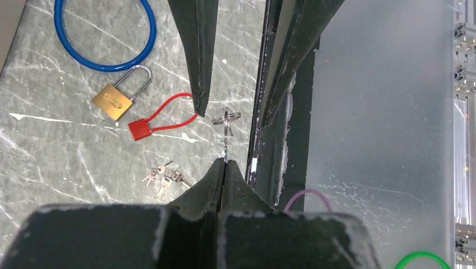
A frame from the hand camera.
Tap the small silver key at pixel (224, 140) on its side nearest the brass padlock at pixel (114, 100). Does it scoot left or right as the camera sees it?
right
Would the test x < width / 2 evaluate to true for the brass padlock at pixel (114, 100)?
yes
